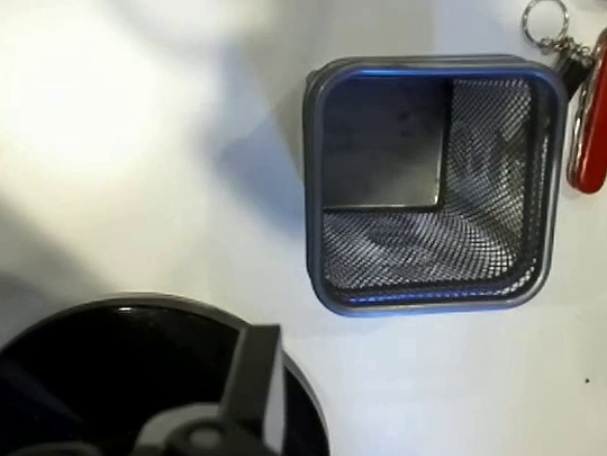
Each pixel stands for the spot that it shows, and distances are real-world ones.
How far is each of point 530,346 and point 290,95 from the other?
8.27 inches

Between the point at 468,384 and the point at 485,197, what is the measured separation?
0.409ft

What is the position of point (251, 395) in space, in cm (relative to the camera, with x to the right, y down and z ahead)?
(-0.8, 2.6, 12.9)

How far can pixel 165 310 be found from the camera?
43.7cm

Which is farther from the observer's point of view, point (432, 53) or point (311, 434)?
point (311, 434)

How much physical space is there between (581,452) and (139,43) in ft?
1.20

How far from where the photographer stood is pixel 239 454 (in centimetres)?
11.1

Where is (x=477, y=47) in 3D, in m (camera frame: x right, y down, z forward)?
(0.092, -0.095, 0.435)

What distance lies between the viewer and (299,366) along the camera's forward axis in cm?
47.3

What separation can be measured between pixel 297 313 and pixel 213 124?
116 mm

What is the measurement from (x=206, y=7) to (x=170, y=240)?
12.0cm

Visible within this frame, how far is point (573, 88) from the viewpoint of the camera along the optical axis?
44.0cm

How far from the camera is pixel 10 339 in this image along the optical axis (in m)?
0.44

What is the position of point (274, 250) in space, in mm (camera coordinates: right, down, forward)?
(-15, 12, 450)

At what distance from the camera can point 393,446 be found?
0.50 m

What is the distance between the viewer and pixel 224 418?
0.12 m

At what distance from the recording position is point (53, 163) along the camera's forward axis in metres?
0.42

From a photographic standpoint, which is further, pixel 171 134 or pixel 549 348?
pixel 549 348

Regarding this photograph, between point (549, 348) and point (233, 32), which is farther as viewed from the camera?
point (549, 348)

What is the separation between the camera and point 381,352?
47.7cm

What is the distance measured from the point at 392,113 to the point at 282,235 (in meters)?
0.09
